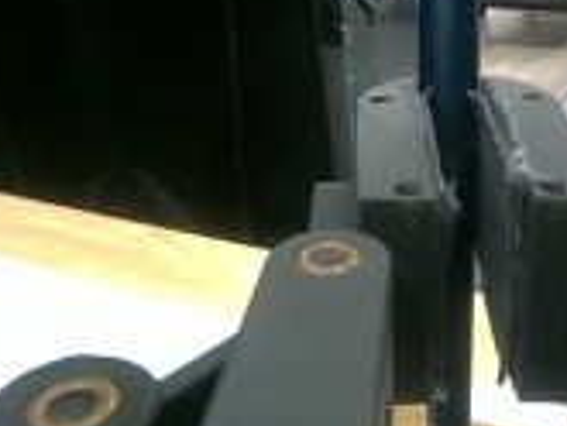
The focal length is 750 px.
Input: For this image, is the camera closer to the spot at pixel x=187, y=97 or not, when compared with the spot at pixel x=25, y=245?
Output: No.
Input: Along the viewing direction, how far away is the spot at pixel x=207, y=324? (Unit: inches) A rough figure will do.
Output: Approx. 17 inches.
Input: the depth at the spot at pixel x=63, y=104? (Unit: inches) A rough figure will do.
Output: Approx. 60 inches.
